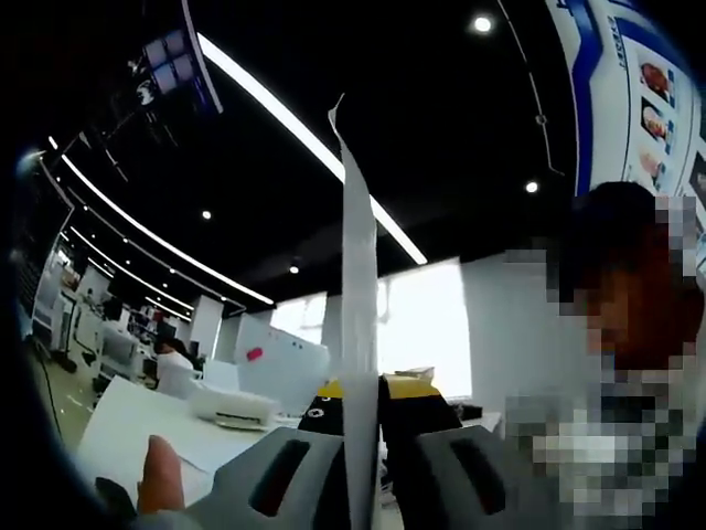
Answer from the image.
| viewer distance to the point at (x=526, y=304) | 7.5 ft. |
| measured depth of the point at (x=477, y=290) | 9.1 ft. |
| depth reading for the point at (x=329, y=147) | 5.4 ft. |
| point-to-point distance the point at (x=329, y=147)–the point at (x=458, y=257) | 7.7 ft. |
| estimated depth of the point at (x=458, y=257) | 10.5 ft. |
